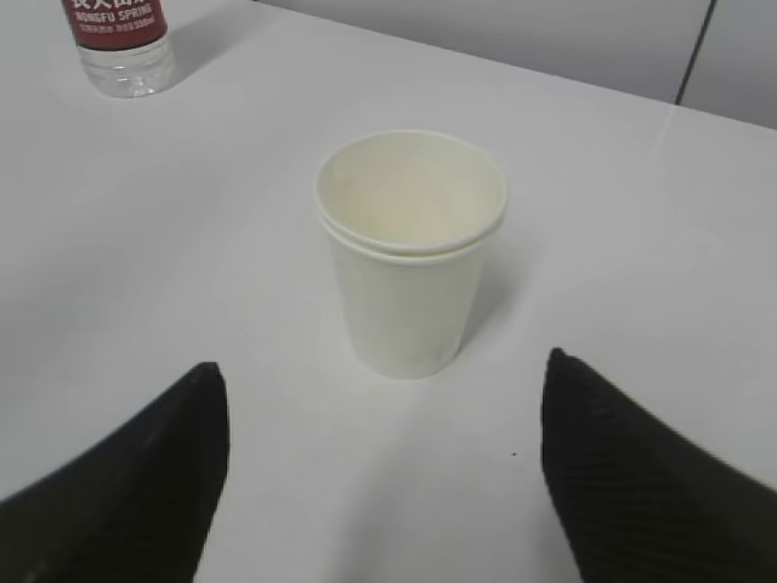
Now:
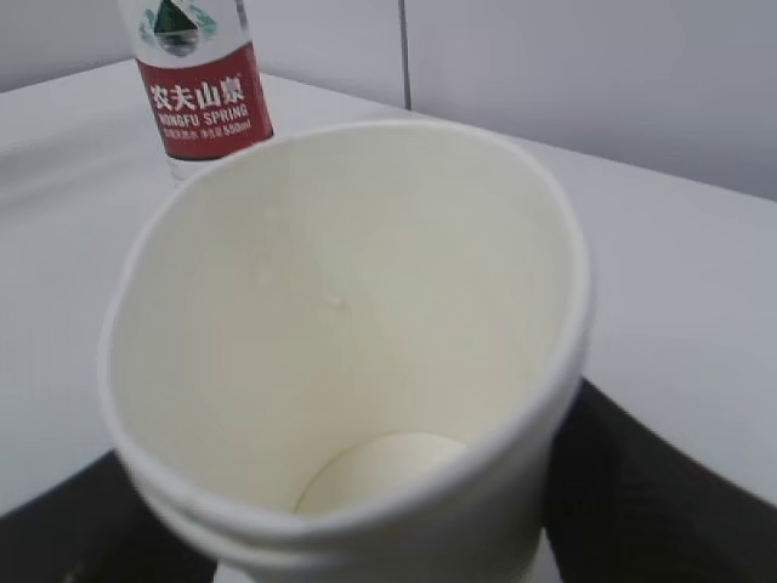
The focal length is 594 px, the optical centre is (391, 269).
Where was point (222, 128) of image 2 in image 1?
[133, 23]
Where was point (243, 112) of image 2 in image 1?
[148, 9]
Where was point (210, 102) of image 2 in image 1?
[123, 2]
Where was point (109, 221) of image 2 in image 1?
[28, 107]
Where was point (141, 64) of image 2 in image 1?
out of view
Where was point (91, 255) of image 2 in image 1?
[31, 135]
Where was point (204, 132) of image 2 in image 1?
[119, 27]
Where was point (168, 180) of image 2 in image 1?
[61, 69]
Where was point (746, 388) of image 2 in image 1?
[508, 175]
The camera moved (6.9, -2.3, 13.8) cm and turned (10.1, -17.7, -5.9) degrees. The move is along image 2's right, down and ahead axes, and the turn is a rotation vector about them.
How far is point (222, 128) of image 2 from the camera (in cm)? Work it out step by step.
Match in image 1: (133, 23)
Lens distortion: small
With the camera's turn undone = (133, 23) rotated by (-10.1, 17.7, 5.9) degrees = (357, 139)
Disparity in x = 357 - 222 = 135 px
Pixels from centre = 357 - 391 = -34 px
Depth = (focal length · move right - pixels from centre · move ahead) / disparity = (594 · 6.9 - (-34) · 13.8) / 135 = (4098.6 - (-469.2)) / 135 = 4567.8 / 135 = 33.8 cm
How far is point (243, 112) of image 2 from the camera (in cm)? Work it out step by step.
Match in image 1: (148, 9)
Lens distortion: small
With the camera's turn undone = (148, 9) rotated by (-10.1, 17.7, 5.9) degrees = (371, 127)
Disparity in x = 371 - 243 = 128 px
Pixels from centre = 371 - 391 = -20 px
Depth = (focal length · move right - pixels from centre · move ahead) / disparity = (594 · 6.9 - (-20) · 13.8) / 128 = (4098.6 - (-276)) / 128 = 4374.6 / 128 = 34.2 cm
